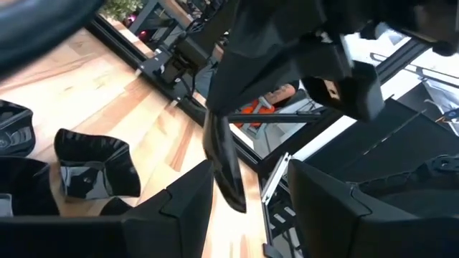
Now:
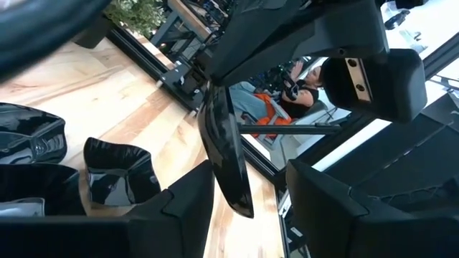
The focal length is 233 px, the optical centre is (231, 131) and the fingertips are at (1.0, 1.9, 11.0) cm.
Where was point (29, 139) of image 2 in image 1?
out of view
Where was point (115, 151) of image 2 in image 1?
[91, 143]
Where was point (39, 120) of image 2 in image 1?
[1, 110]
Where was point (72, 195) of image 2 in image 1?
[42, 189]
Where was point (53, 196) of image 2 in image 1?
[22, 191]
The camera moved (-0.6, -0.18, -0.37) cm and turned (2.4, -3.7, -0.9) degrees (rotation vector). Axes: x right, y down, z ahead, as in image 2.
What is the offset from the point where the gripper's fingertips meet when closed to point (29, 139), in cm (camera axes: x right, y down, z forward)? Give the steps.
In image 1: out of view, so can't triangulate
Depth by eye ≈ 22.8 cm
Right of the camera ≈ -20.1 cm
Down from the camera ≈ 0.8 cm
From the fingertips = (right, down, depth) - fingertips = (-20.1, 0.8, 22.8) - (1.0, 1.9, 11.0) = (-21.1, -1.1, 11.8) cm
Between the fingers? no
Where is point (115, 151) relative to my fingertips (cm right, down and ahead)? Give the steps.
In image 1: (91, 143)
Lens distortion: small
Without the rotation = (91, 143) rotated by (-2.4, 3.7, 0.9) degrees = (110, 150)
Parallax in x = 110 - 115 = -5 px, too small to triangulate
Depth by eye ≈ 29.2 cm
Right of the camera = (x - centre x) × depth / focal length = (115 - 231) × 29.2 / 233 = -14.5 cm
Down from the camera = (y - centre y) × depth / focal length = (151 - 131) × 29.2 / 233 = 2.5 cm
From the fingertips = (right, down, depth) - fingertips = (-14.5, 2.5, 29.2) - (1.0, 1.9, 11.0) = (-15.5, 0.6, 18.2) cm
Between the fingers? no
